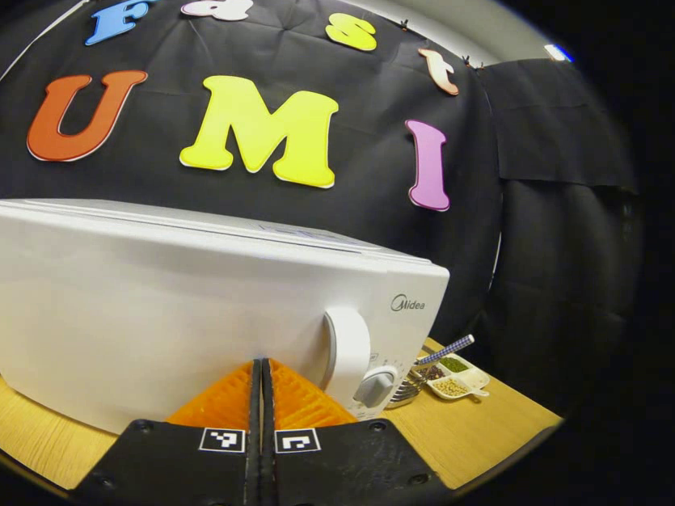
Where along the depth axis is the grey knob near (x=377, y=387), counting from the camera? Answer in a sentence.
Answer: It's 17.6 cm away.
Is the white microwave near (x=157, y=302) or the white handle near (x=347, y=349) the nearer one? Tell me briefly.
Answer: Looks like the white microwave.
Checking: how far is the surface at (x=154, y=352) from my camera right now? Tell me briefly.
Answer: 11.0 cm or so.
